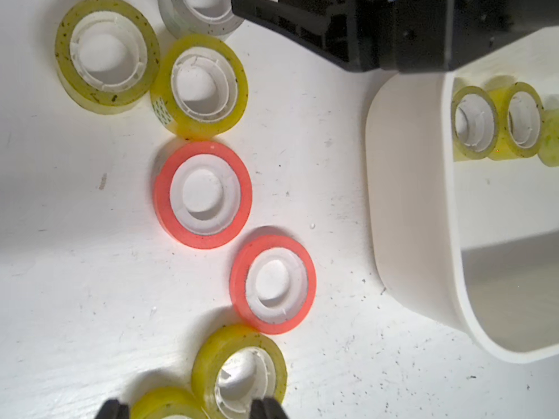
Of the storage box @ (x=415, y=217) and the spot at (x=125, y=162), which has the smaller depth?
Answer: spot at (x=125, y=162)
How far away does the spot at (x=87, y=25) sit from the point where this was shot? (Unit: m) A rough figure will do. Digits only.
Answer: 0.16
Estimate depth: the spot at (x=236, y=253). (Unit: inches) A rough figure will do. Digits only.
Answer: 8
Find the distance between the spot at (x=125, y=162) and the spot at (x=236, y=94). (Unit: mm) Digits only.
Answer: 66
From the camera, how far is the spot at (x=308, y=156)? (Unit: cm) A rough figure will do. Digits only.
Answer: 24
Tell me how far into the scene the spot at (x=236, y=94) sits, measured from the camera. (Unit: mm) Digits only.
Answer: 196
